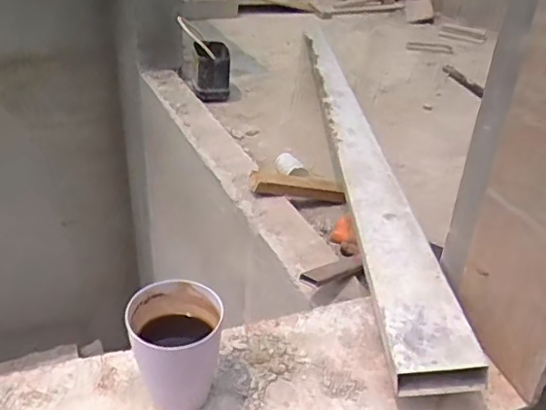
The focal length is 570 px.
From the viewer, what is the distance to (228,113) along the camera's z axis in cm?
167.0

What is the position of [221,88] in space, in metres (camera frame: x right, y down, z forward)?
(-0.159, -0.356, 1.738)

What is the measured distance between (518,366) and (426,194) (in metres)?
0.922

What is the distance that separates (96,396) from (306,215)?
2.743 ft

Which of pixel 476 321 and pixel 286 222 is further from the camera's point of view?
pixel 286 222

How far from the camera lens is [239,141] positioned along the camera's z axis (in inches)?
60.56

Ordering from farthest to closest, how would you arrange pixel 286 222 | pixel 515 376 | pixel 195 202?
1. pixel 195 202
2. pixel 286 222
3. pixel 515 376

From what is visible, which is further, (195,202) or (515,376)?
(195,202)

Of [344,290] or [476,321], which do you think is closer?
[476,321]

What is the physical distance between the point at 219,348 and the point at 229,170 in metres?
0.814

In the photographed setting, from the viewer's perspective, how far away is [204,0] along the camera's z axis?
2432 mm

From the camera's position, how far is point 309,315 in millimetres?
581

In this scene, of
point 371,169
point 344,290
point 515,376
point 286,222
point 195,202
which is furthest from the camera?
point 195,202

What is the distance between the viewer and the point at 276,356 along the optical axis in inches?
20.84

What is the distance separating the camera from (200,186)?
1530 mm

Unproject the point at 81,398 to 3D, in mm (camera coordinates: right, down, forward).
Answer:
(-166, 167, 490)

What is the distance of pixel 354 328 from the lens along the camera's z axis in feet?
1.877

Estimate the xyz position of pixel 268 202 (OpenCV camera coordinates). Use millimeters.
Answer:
(-9, -5, 1182)

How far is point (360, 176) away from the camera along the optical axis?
0.871 m

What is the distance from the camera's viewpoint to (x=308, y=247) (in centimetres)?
110.0

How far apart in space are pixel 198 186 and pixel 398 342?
3.607ft

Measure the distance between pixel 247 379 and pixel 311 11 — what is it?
91.43 inches

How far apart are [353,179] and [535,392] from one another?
43.1cm
